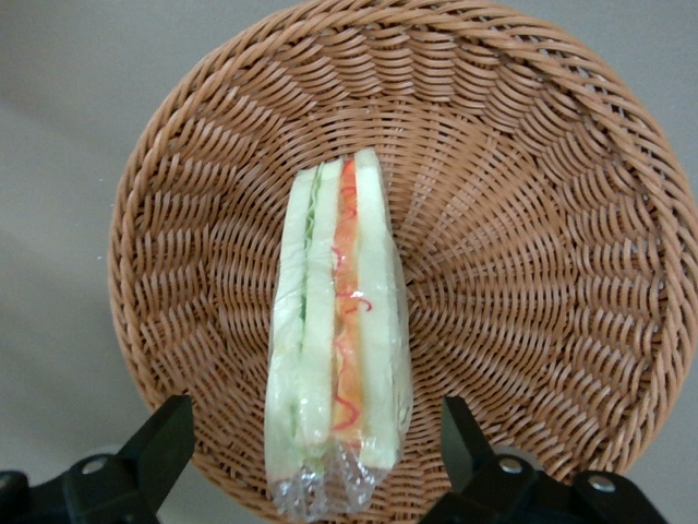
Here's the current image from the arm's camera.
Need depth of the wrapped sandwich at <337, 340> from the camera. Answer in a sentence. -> The z-distance from the camera to the wrapped sandwich at <337, 340> is 6.5 inches.
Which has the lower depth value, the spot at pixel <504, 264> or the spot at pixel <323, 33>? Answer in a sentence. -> When the spot at pixel <504, 264> and the spot at pixel <323, 33> are compared by distance to the camera, the closer is the spot at pixel <323, 33>.
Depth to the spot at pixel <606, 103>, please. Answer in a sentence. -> From where the picture was taken, the spot at pixel <606, 103> is about 6.9 inches away.
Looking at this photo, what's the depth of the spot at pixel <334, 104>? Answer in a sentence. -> Seen from the camera, the spot at pixel <334, 104> lies at a depth of 9.2 inches.
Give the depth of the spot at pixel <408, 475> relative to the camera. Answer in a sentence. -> Along the camera's viewing axis, the spot at pixel <408, 475> is 10.5 inches out.
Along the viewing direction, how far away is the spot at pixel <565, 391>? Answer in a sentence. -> The distance from the camera to the spot at pixel <565, 391> is 9.4 inches.
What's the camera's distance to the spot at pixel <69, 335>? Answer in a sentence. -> From the lens, the spot at pixel <69, 335> is about 12.0 inches away.
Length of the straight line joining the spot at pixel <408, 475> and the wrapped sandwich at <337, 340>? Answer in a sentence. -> The Euclidean distance from the spot at pixel <408, 475> to the wrapped sandwich at <337, 340> measures 5.9 inches.
